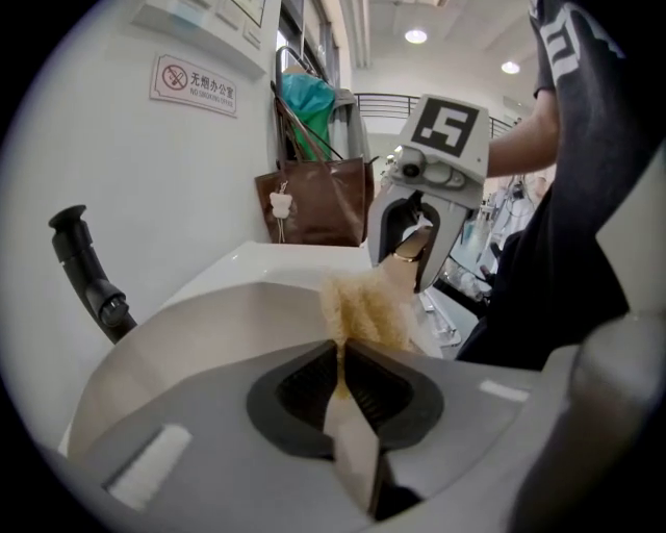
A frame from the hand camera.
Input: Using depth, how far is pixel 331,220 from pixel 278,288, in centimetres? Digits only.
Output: 36.0
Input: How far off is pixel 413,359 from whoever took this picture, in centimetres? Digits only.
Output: 7.1
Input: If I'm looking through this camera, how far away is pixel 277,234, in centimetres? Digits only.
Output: 50.6
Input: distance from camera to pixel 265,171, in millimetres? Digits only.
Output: 452
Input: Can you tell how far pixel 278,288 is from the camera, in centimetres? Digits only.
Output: 15.8
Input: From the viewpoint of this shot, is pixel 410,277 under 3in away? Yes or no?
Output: No.
